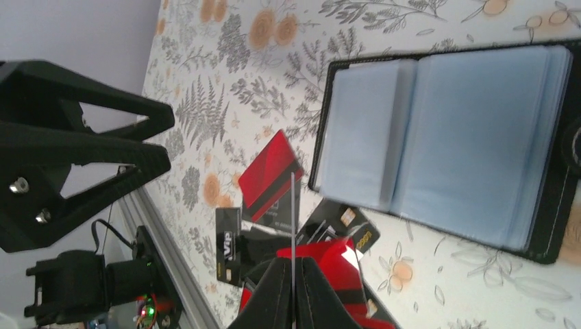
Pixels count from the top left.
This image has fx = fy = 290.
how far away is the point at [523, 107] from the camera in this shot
138 mm

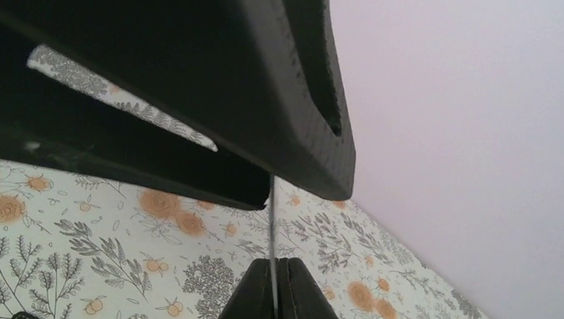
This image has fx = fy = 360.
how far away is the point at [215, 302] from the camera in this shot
357 mm

